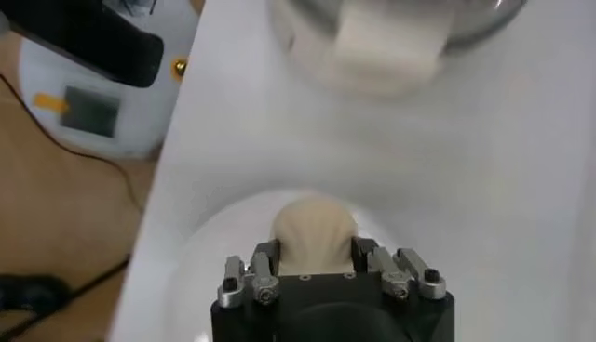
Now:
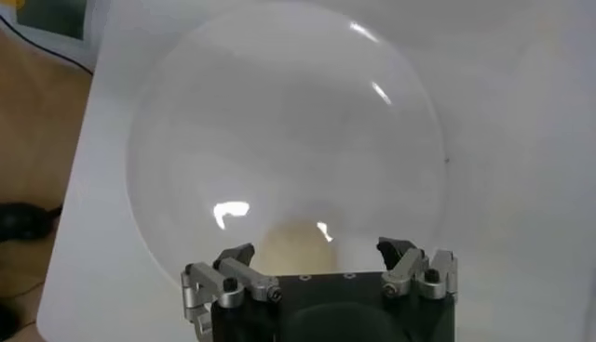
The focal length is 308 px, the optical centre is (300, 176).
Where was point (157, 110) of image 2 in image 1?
[183, 270]
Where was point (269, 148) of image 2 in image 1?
hidden
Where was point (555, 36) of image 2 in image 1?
[501, 196]
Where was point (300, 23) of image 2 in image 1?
[295, 200]
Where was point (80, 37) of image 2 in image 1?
[111, 135]
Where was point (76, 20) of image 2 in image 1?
[109, 122]
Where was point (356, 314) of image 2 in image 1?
on the gripper
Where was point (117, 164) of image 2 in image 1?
[150, 312]
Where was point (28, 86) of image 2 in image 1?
[59, 167]
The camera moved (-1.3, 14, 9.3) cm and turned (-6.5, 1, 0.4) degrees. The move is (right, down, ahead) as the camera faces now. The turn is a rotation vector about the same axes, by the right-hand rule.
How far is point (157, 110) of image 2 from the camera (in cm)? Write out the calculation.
Match in image 1: (183, 270)
Lens distortion: small
With the camera's turn undone = (183, 270) rotated by (6.5, -1, -0.4) degrees = (181, 234)
Disparity in y = 234 - 110 = 124 px
Pixels from centre = 234 - 176 = 58 px
Depth = (focal length × move down - pixels from centre × move ahead) / disparity = (308 × 14 - 58 × 9.3) / 124 = (4312 - 539.4) / 124 = 3772.6 / 124 = 30.4 cm
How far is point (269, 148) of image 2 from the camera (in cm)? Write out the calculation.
Match in image 1: hidden, so can't triangulate
Depth by eye ≈ 31.9 cm
